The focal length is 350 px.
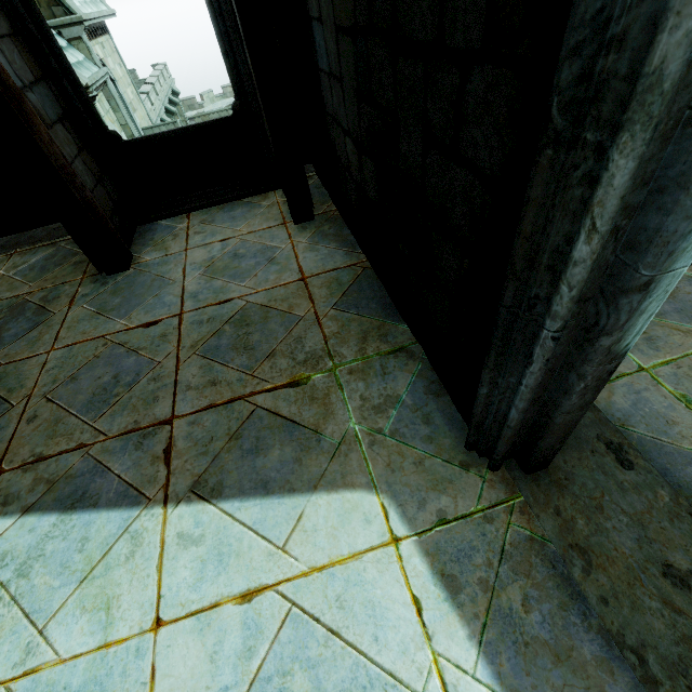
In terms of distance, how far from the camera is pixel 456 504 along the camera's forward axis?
1830 millimetres

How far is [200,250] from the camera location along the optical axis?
404 cm

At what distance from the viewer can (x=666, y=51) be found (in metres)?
0.60

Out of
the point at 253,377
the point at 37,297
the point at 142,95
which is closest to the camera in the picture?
the point at 253,377

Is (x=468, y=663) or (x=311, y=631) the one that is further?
(x=311, y=631)

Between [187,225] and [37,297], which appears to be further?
[187,225]

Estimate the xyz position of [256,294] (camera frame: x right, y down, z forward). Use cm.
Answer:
(-85, -49, 331)

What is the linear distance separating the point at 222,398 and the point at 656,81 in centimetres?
255

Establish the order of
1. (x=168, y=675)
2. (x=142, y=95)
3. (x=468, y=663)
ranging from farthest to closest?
1. (x=142, y=95)
2. (x=168, y=675)
3. (x=468, y=663)

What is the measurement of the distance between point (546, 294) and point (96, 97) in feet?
63.1

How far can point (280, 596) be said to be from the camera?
1667 mm

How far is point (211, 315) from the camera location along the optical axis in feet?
10.5

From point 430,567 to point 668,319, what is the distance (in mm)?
2380

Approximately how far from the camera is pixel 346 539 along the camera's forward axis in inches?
70.6

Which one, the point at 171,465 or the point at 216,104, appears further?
the point at 216,104

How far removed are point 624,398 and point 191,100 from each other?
6038 cm

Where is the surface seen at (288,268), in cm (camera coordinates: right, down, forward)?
(-59, -79, 353)

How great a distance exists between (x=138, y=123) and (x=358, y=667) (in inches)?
939

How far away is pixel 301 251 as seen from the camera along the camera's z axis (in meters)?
3.71

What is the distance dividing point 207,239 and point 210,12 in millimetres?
2352

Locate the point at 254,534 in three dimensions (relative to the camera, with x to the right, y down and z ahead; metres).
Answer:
(-0.49, 1.02, 1.87)

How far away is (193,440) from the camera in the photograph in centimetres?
232

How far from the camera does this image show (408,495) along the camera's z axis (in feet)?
6.21
